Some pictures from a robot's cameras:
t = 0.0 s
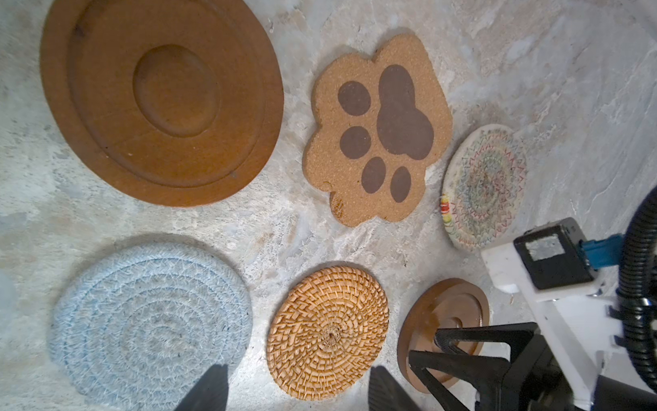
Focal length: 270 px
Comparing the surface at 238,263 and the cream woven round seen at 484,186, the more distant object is the cream woven round seen at 484,186.
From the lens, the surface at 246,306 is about 0.171 m away.
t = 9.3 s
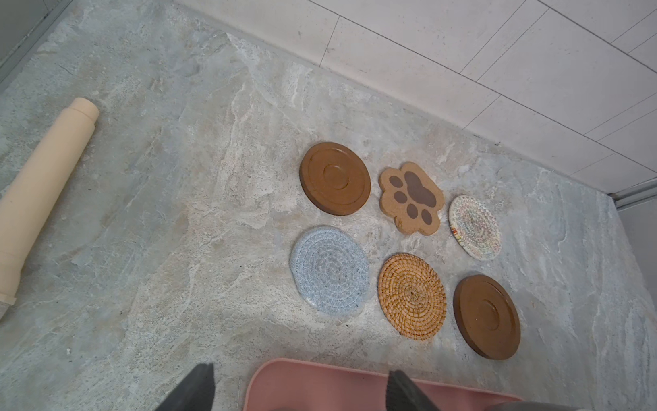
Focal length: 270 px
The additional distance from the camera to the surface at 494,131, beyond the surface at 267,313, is 0.334 m.
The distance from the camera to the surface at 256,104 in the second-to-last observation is 0.153 m.
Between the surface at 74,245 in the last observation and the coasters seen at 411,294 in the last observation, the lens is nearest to the surface at 74,245 in the last observation.
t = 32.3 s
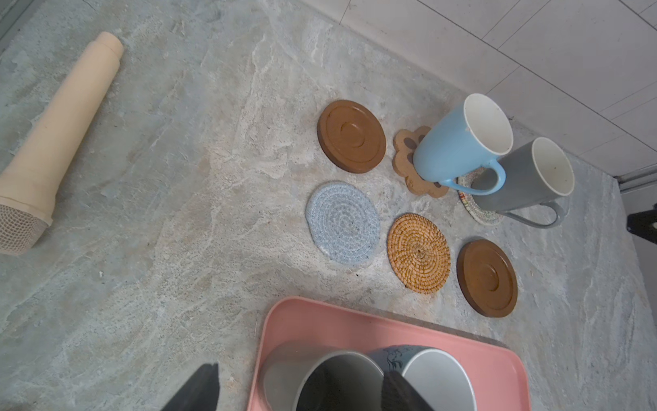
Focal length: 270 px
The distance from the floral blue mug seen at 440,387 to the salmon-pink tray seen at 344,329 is 0.108 m.
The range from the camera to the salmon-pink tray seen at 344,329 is 0.317 m.
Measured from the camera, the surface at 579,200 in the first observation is 0.361 m away.
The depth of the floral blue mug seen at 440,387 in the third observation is 0.252 m.
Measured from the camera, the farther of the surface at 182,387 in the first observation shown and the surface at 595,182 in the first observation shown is the surface at 595,182 in the first observation shown.
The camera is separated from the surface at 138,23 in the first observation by 0.122 m.
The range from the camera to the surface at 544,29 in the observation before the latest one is 0.468 m.
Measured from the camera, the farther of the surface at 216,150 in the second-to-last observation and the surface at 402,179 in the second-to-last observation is the surface at 402,179 in the second-to-last observation.
